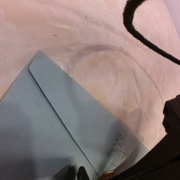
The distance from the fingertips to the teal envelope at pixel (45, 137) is 3 centimeters.
